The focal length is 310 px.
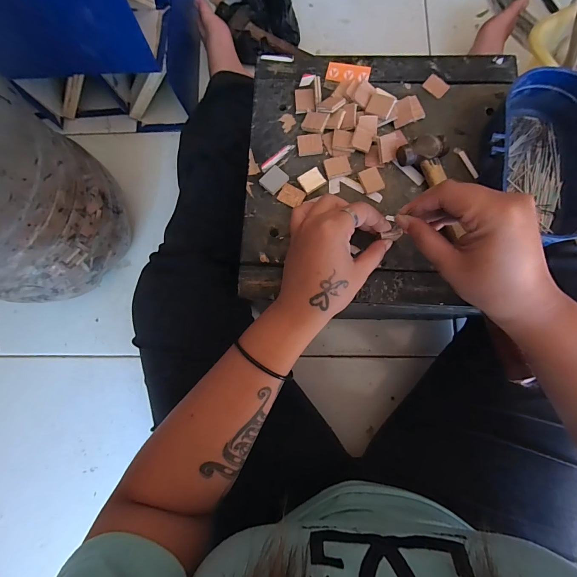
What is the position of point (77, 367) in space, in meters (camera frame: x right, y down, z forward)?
(-0.340, 0.127, 0.501)

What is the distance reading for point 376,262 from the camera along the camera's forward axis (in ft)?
0.898

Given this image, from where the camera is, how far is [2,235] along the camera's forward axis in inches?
12.39

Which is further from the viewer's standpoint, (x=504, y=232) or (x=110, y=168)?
(x=110, y=168)

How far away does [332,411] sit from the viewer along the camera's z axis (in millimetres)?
473

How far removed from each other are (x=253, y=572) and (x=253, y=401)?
0.103 meters

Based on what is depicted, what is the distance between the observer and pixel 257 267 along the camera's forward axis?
0.305 metres

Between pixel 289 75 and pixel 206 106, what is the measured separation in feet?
0.738

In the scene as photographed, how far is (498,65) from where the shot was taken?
0.331 m

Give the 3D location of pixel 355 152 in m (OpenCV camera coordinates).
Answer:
(0.069, -0.140, 0.319)

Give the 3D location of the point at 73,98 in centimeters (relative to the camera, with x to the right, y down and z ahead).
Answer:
(-36.9, -32.7, 53.3)

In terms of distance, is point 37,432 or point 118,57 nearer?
point 118,57

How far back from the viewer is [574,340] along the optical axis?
19.8 centimetres

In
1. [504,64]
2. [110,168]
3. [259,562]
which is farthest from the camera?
[110,168]

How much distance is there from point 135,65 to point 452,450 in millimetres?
633

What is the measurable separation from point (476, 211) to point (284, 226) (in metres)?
0.169

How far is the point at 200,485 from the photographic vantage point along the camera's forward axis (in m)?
0.235

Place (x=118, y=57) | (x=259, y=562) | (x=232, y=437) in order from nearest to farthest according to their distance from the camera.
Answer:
(x=259, y=562)
(x=232, y=437)
(x=118, y=57)

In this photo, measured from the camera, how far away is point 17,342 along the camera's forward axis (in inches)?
20.42

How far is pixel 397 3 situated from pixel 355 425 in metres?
0.776

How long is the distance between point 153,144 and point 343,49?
1.304 ft

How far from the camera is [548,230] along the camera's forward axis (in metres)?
0.291

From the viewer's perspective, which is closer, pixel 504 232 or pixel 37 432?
pixel 504 232
